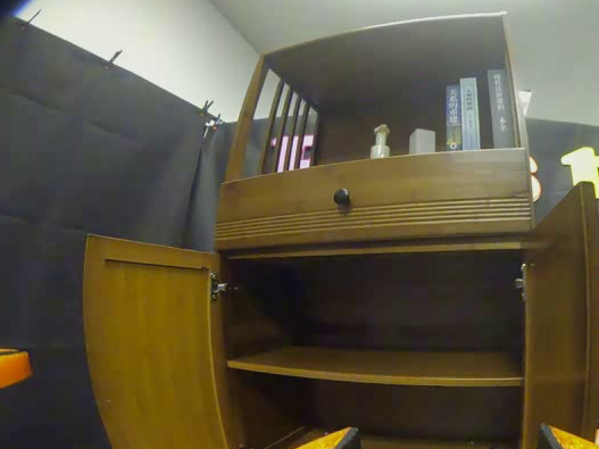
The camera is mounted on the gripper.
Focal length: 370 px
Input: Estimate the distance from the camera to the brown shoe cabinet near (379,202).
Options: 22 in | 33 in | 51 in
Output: 22 in
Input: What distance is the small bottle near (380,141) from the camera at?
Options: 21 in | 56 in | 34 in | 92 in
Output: 34 in
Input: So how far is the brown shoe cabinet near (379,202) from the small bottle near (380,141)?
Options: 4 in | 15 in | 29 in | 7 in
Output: 15 in
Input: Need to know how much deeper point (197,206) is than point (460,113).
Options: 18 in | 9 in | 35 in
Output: 35 in
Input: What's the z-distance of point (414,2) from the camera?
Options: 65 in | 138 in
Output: 65 in
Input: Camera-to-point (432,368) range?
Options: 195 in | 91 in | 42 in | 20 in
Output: 20 in
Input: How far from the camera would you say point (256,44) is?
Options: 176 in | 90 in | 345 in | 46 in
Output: 90 in
